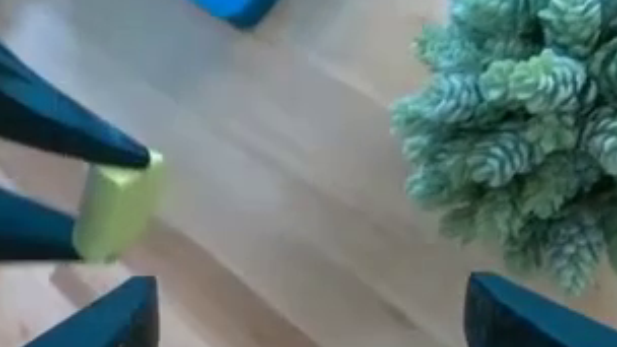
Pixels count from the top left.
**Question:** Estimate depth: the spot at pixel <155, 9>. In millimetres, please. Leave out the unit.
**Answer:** 473

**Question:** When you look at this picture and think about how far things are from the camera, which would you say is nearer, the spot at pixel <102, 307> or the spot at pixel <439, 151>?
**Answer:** spot at pixel <102, 307>

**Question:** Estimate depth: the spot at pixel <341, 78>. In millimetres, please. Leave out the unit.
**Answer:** 412

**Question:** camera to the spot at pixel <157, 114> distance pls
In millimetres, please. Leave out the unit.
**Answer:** 449

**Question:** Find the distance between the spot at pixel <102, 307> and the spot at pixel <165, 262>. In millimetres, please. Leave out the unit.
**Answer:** 336

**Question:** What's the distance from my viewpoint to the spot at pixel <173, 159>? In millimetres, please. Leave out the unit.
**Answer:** 436

